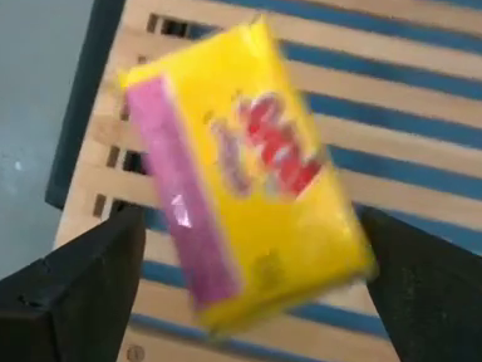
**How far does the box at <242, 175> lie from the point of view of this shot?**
91 mm

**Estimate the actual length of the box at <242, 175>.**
65 mm

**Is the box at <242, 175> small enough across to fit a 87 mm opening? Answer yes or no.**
yes

